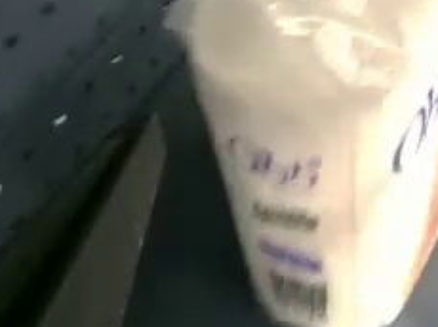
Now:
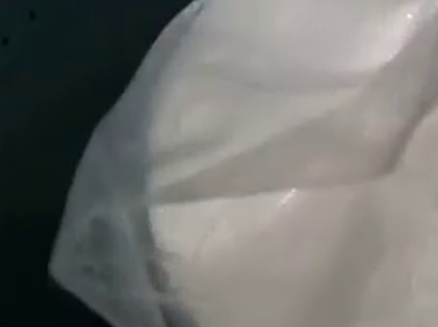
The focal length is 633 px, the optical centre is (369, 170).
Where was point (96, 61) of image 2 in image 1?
hidden
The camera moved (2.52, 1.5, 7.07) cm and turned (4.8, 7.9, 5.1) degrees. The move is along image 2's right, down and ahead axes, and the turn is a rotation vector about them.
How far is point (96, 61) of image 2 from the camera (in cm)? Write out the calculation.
Match in image 1: hidden, so can't triangulate
Estimated depth ~ 33.2 cm
